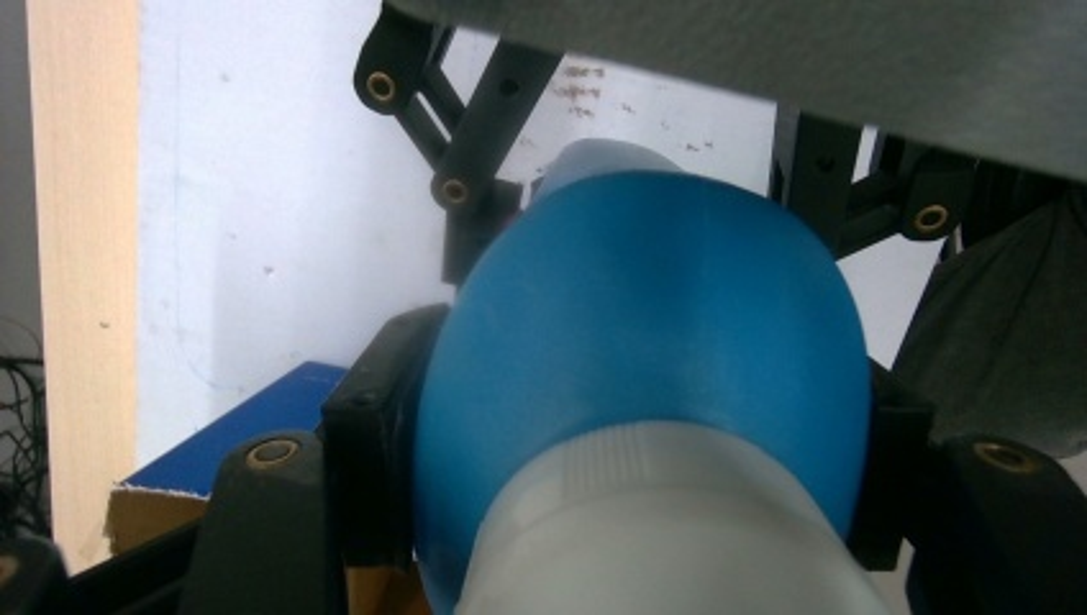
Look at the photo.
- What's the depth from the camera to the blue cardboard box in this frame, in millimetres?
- From the lens, the blue cardboard box is about 234 mm away.
